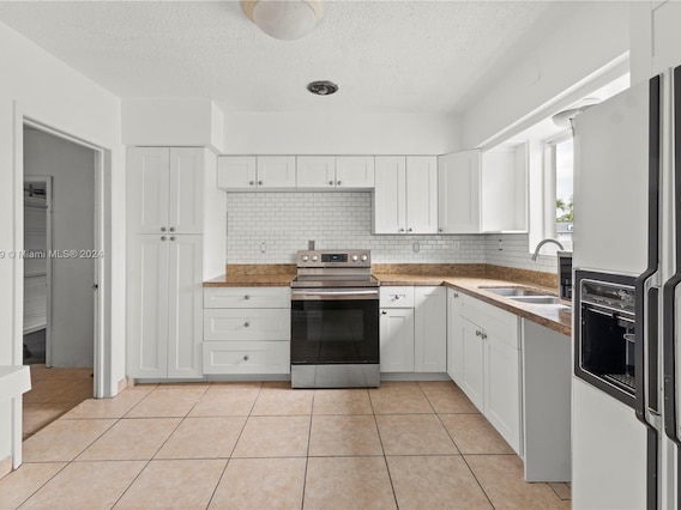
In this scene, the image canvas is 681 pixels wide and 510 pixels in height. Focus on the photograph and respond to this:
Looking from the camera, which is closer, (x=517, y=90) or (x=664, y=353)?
(x=664, y=353)

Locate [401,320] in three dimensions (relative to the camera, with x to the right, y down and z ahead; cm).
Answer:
(51, 55, 331)

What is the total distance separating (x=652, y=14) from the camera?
1.31 meters

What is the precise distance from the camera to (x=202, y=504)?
1791 mm

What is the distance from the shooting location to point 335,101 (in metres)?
3.28

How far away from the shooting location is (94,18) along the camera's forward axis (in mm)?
2069

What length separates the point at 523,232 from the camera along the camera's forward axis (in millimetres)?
3277

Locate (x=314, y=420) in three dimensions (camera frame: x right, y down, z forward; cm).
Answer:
(-18, 112, 263)

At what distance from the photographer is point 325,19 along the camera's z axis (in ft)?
6.88

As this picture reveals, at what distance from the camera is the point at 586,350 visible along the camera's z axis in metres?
1.35

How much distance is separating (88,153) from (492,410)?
4.14 m

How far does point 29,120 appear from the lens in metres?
2.27

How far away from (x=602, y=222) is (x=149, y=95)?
325 cm

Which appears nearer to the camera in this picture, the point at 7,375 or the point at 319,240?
the point at 7,375

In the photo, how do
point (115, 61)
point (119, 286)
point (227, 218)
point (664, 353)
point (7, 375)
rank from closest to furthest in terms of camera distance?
point (664, 353) < point (7, 375) < point (115, 61) < point (119, 286) < point (227, 218)

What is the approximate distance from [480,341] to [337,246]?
1.78 meters

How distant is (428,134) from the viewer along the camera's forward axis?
11.9 feet

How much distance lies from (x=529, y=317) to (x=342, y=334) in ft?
5.35

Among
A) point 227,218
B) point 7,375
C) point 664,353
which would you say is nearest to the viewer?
point 664,353

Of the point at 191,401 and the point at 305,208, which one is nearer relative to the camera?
the point at 191,401

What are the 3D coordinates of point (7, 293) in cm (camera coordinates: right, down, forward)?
(-180, 21, 207)

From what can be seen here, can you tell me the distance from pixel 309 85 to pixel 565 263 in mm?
2145

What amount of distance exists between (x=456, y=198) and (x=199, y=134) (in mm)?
2298
